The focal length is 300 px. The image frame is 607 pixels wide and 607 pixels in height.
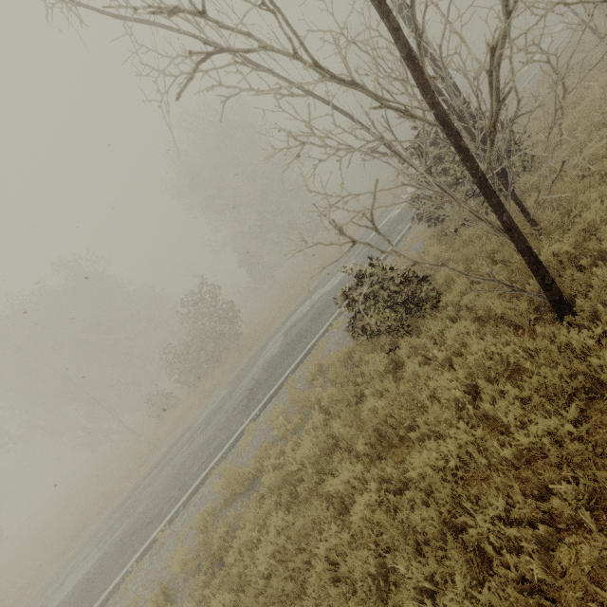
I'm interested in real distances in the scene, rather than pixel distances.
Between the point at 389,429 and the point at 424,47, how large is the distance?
347 inches

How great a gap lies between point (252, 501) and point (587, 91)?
1586 centimetres

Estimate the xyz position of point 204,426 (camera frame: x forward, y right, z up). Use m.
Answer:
(12.78, -4.17, -5.17)

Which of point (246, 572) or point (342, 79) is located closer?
point (342, 79)

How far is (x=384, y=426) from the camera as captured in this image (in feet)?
17.3

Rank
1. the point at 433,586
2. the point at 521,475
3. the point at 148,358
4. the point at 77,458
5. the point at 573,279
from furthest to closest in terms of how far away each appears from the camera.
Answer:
1. the point at 77,458
2. the point at 148,358
3. the point at 573,279
4. the point at 521,475
5. the point at 433,586

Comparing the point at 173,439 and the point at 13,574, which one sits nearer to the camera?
the point at 173,439

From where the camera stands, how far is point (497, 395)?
13.9ft

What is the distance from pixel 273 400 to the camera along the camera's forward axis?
10109 mm

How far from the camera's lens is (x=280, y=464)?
6816 mm

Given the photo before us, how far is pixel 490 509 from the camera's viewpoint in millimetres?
3047

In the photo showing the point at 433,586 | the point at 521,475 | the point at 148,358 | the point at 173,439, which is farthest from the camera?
the point at 148,358

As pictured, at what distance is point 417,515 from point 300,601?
194 cm

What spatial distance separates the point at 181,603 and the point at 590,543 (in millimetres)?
6892

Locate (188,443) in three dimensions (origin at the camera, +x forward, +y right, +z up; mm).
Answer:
(12594, -4782, -5805)

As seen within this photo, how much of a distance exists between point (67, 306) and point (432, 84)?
31.6 m

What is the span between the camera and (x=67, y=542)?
14.9m

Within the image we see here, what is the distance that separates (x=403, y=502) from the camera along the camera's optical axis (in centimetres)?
394

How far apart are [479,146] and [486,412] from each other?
4.43m

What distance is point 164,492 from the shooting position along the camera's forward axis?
33.9 ft

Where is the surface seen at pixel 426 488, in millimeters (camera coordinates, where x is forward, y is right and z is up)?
(3953, 1600, -2415)

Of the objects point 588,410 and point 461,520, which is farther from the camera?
point 588,410

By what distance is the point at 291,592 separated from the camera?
4047 millimetres
